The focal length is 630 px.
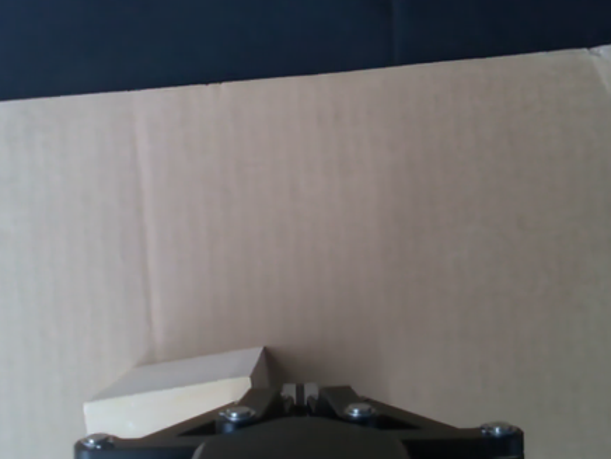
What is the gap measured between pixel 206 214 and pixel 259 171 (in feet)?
0.102

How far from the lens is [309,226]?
0.953 feet

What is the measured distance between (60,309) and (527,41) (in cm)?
24.8

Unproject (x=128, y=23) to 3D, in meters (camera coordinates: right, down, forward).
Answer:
(-0.083, -0.096, 0.296)

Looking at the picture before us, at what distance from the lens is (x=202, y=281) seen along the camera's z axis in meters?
0.291

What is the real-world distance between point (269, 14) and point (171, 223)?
108mm

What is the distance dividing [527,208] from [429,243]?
0.156 ft

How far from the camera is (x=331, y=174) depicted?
0.291m

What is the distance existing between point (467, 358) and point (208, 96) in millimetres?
169

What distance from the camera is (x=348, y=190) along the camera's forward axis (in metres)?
0.290

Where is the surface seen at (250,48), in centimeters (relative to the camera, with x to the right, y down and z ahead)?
(-2.6, -8.5, 29.5)

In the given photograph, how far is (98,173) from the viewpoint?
292mm

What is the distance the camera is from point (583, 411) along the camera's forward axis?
28.7 centimetres

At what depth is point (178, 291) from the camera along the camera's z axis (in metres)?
0.291

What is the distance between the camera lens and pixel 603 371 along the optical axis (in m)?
0.288

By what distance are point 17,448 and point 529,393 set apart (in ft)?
0.764

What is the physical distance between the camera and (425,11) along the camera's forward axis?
0.967 ft

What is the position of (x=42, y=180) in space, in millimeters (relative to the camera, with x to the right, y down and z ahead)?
(-121, -23, 293)
